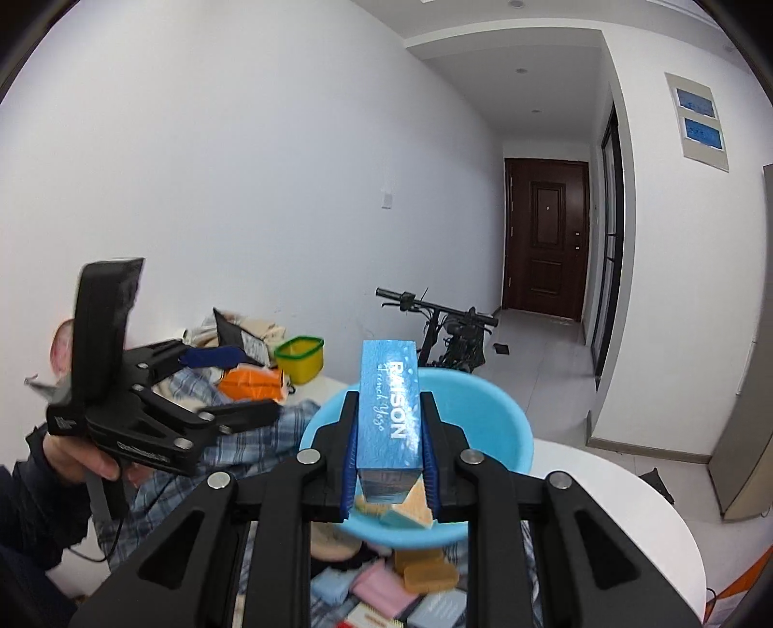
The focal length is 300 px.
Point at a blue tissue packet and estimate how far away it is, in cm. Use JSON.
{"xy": [390, 463], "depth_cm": 9.0}
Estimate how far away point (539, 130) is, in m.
2.67
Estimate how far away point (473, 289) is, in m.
2.85
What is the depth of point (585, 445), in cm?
136.7
